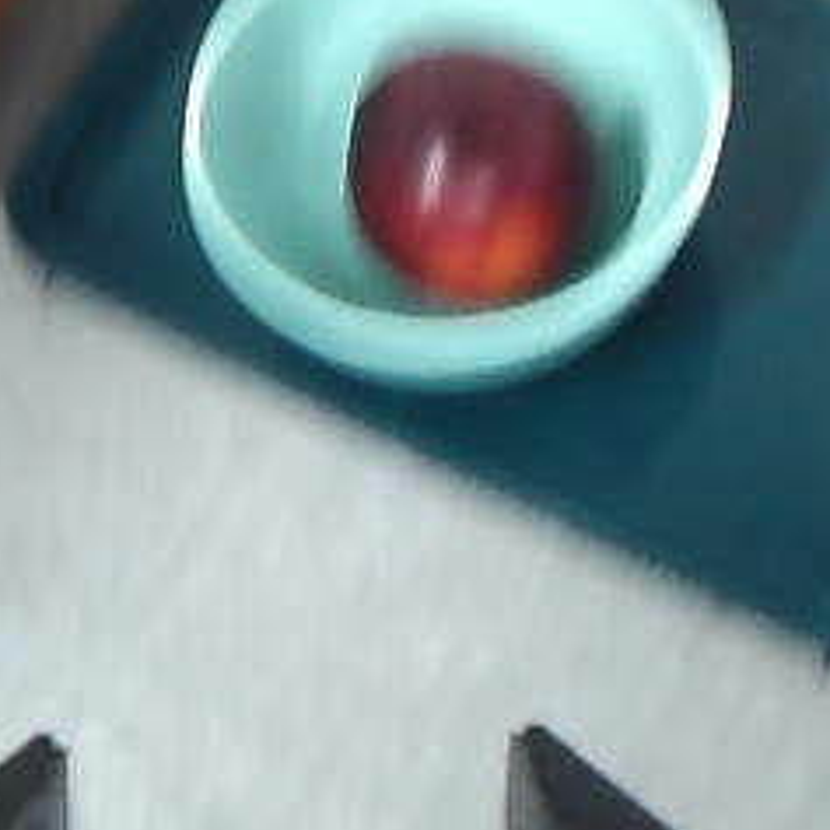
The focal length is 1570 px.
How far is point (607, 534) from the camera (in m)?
0.359
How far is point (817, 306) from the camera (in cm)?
37.4
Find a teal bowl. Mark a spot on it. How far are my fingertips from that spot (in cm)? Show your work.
Where the fingertips would meet: at (292, 783), depth ≈ 12.3 cm
Teal bowl: at (274, 232), depth ≈ 37.9 cm
Forward = object depth - fingertip depth = 37.9 - 12.3 = 25.6 cm
Right of the fingertips ≈ -0.2 cm
Down from the fingertips ≈ -7.1 cm
Straight-line distance = √(forward² + right² + down²) = √(25.6² + (-0.2)² + (-7.1)²) = 26.6 cm
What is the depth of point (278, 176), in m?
0.386
